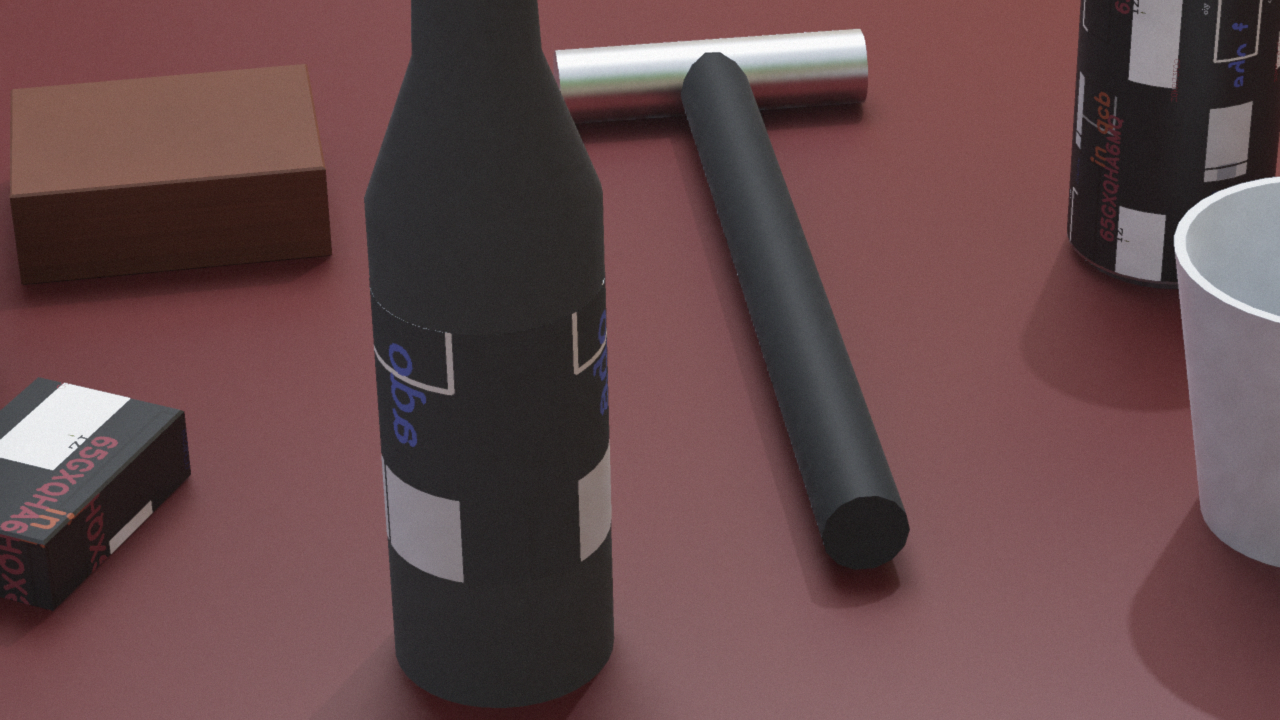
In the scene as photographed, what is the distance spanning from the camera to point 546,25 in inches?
47.51

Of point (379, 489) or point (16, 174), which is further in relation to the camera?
point (16, 174)

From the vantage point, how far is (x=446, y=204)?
0.769 metres

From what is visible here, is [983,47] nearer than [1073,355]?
No

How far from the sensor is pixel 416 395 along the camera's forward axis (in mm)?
798

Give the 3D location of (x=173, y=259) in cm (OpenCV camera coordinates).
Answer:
(-15.4, -3.3, 104.5)

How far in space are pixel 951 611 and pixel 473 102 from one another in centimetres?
21.4

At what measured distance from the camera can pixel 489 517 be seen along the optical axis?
81.0cm

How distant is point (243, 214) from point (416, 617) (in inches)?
9.61

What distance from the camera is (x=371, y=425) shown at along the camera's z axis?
3.161ft

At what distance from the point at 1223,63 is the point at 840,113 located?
191mm

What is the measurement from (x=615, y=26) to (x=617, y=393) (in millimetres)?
266

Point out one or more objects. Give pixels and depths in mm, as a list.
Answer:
- hammer (768,243): 1005 mm

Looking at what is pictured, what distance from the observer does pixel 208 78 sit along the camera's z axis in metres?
1.095

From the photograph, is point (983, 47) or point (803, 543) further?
point (983, 47)

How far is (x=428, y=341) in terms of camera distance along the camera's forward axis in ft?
2.582

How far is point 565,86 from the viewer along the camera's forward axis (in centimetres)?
111.8

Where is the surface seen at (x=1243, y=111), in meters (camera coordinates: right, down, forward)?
(0.189, -0.078, 0.993)
